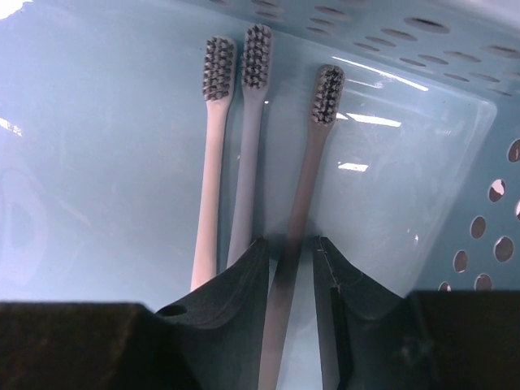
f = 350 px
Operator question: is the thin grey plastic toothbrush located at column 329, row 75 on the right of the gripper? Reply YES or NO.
YES

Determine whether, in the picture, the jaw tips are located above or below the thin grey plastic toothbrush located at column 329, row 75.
In the picture, the jaw tips are below the thin grey plastic toothbrush located at column 329, row 75.

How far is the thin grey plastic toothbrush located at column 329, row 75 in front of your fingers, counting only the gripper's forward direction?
0.026 m from the fingertips.

